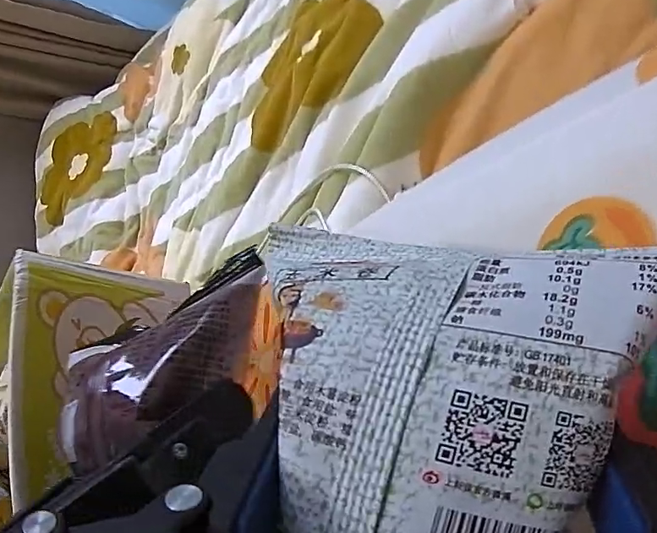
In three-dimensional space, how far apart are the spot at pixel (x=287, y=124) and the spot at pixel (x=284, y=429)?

Estimated: 57.6 centimeters.

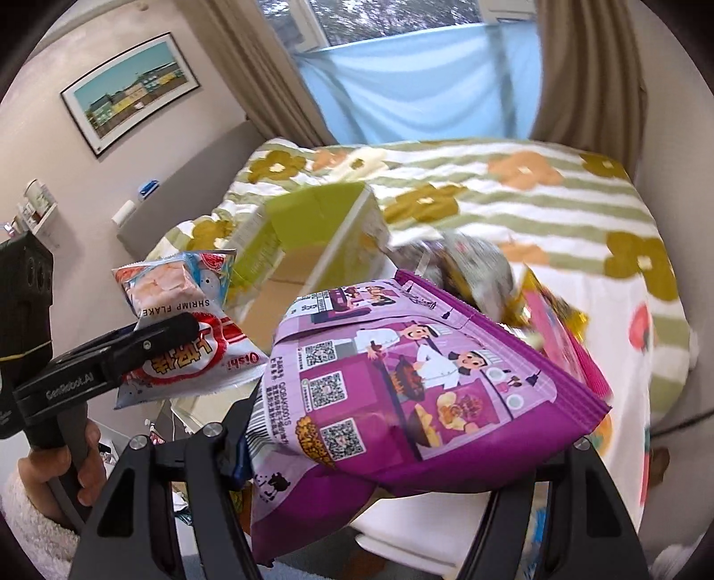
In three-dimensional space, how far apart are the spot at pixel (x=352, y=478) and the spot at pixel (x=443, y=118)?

Estimated: 158.1 centimeters.

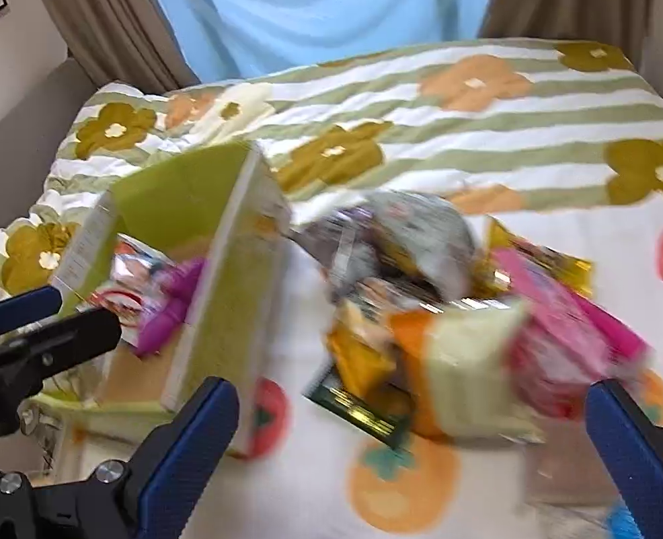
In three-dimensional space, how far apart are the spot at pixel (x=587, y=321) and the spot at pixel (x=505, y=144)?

Estimated: 61.1 centimeters.

